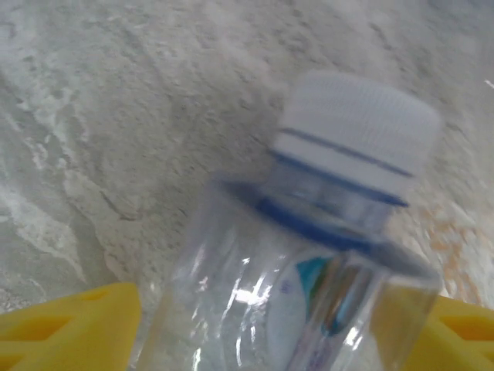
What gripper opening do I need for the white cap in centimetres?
It measures about 3.2 cm.
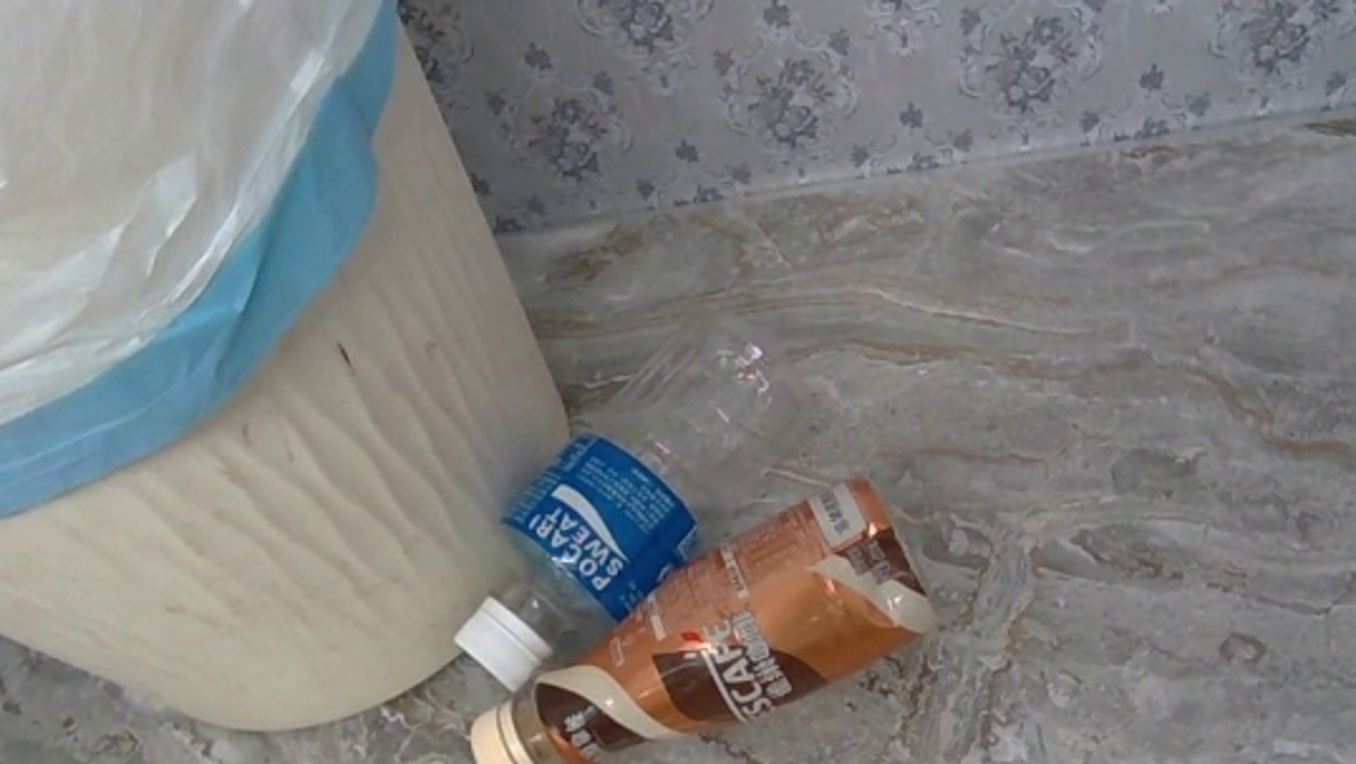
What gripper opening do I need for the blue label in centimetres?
It measures about 5.7 cm.
